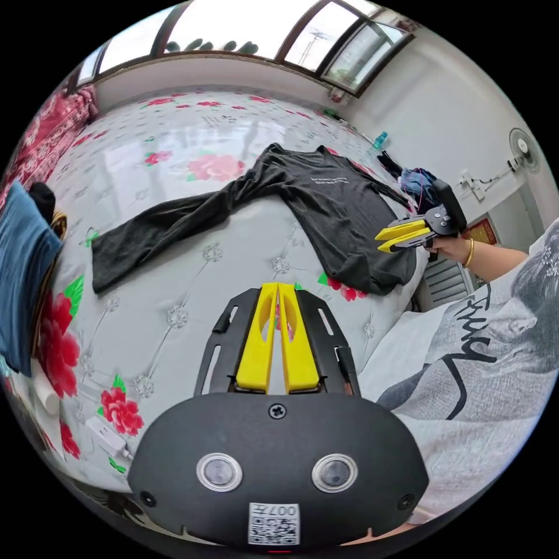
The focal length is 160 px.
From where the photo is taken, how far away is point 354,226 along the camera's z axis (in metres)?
0.475

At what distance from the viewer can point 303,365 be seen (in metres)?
0.068

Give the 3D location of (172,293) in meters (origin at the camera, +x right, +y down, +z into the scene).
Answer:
(-0.188, 0.017, 0.244)

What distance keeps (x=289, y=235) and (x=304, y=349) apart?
334 millimetres

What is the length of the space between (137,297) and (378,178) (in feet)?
4.422

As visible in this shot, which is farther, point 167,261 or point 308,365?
point 167,261

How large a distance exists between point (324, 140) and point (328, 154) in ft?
0.995

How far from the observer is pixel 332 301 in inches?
13.85

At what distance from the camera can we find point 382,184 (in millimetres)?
777

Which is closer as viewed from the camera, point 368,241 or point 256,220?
point 256,220

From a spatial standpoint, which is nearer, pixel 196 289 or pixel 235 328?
pixel 235 328

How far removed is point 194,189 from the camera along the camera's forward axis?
33.1 centimetres

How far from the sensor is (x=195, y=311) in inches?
9.81

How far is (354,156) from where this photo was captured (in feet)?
2.836

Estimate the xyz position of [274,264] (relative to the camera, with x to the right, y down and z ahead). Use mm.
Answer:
(-16, -40, 335)

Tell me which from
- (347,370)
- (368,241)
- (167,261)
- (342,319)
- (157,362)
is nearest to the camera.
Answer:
(347,370)

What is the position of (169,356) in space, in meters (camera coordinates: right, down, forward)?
(-0.179, 0.116, 0.208)

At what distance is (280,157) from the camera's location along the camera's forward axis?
48.3 cm

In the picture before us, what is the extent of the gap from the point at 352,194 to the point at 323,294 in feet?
1.562

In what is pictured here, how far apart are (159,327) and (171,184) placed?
346 millimetres

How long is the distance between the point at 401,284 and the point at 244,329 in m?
0.566

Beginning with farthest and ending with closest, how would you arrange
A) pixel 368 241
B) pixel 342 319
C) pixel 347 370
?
pixel 368 241 > pixel 342 319 > pixel 347 370

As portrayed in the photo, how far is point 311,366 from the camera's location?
0.220ft
